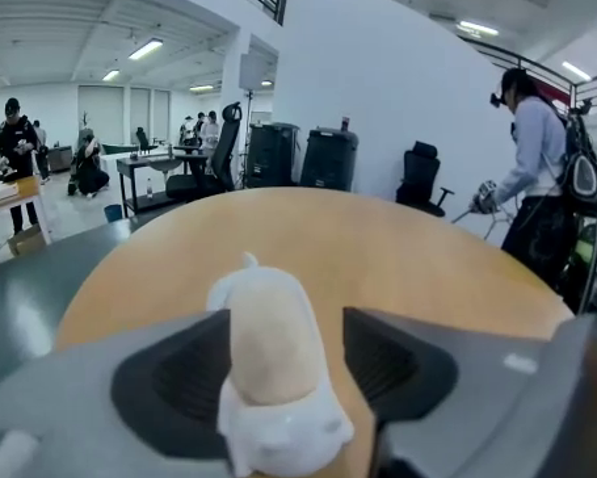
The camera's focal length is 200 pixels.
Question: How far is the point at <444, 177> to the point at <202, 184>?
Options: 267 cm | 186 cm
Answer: 267 cm

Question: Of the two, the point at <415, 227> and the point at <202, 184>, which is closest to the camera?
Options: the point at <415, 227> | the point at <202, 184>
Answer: the point at <415, 227>

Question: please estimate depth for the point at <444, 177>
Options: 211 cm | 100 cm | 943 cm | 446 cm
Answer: 211 cm

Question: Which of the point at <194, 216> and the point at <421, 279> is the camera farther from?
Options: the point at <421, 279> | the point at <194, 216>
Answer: the point at <194, 216>

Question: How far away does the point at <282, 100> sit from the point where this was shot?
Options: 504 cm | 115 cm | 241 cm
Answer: 241 cm

